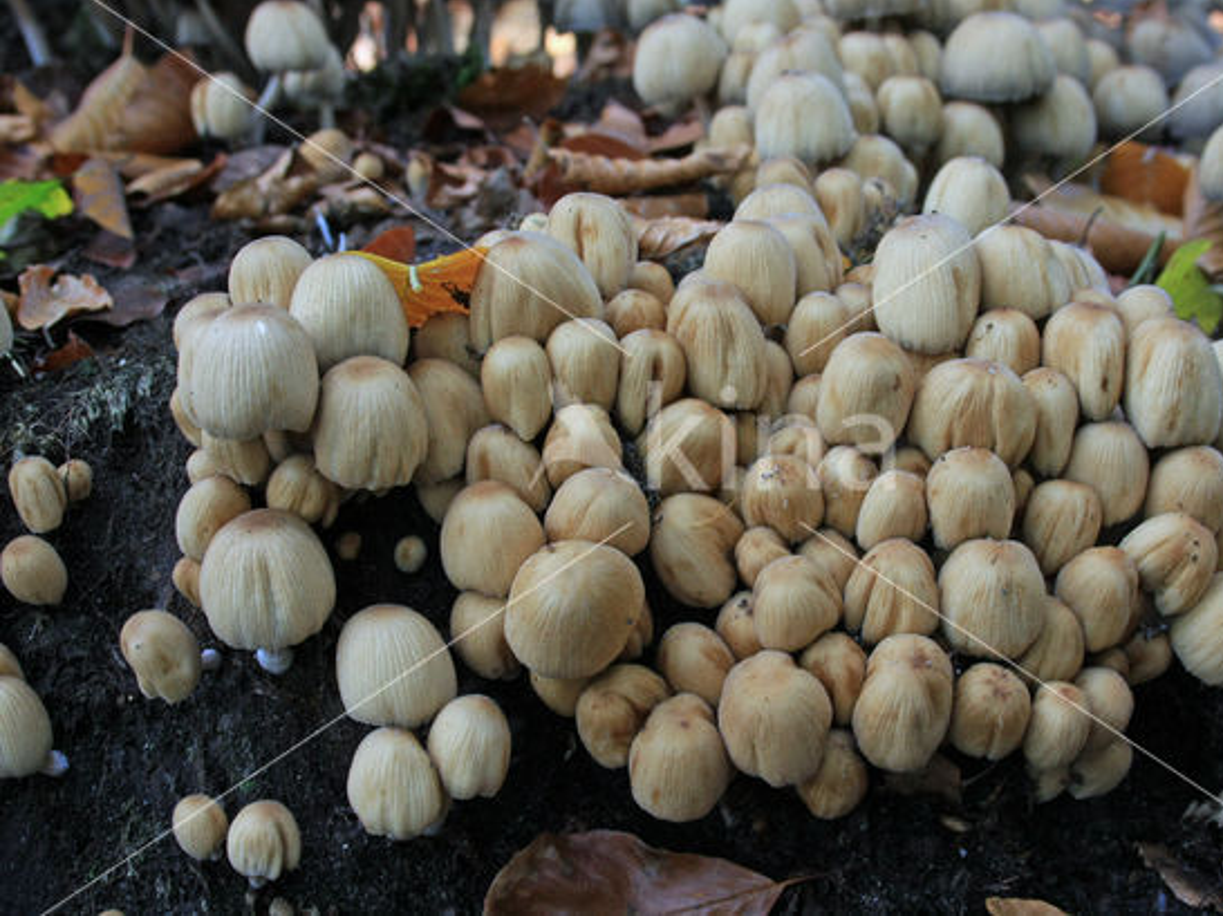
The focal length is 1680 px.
- Can you tell how far the dried leaf on ground at x=641, y=169 is from the camera?
- 43 cm
- The orange leaf at x=431, y=283 — depth?
- 33 cm
- Where along the depth axis is the mushroom cap at x=265, y=581, counting from the camera?
- 30 cm
- is the point at x=1058, y=321 more distant from the lens than the ribbed mushroom cap at x=995, y=59
Write 1 for yes and 0 for no.
- 0
- distance the mushroom cap at x=265, y=581 and the dried leaf on ground at x=641, y=169
- 17 cm
- What's the range from the camera to the point at x=610, y=287?
- 34 cm
